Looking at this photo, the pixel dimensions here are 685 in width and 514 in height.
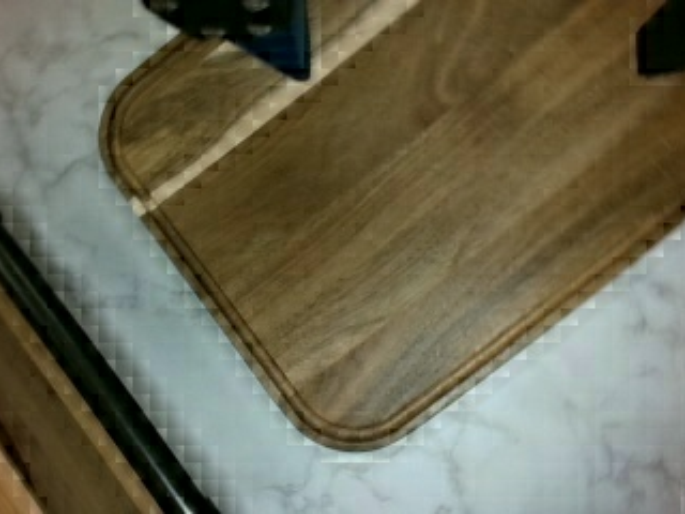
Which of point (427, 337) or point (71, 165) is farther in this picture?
point (71, 165)

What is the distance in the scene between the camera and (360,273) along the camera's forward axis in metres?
0.44

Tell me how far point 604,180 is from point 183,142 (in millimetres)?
285

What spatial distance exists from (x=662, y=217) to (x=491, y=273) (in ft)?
0.39

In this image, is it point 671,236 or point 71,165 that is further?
point 71,165

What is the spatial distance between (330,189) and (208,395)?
6.38 inches

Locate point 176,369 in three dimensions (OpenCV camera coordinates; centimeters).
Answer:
(-11.3, 7.7, 45.2)

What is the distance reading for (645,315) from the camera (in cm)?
43.5

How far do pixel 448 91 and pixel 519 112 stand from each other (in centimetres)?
4.9

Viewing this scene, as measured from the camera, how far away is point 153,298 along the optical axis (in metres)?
0.46

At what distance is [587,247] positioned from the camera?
43.1 cm

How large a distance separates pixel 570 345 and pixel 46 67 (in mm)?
420

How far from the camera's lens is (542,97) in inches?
17.49

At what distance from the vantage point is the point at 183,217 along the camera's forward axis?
1.474 ft

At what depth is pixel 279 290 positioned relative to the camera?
1.438 ft

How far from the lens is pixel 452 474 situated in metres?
0.43

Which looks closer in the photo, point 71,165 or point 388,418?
point 388,418

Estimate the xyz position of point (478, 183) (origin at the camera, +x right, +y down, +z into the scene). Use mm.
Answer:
(90, -49, 439)

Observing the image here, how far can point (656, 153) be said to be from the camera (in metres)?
0.44

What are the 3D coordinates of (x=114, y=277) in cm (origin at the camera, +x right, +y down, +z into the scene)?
(-16.0, 1.4, 46.3)

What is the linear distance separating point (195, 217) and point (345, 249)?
4.13 inches
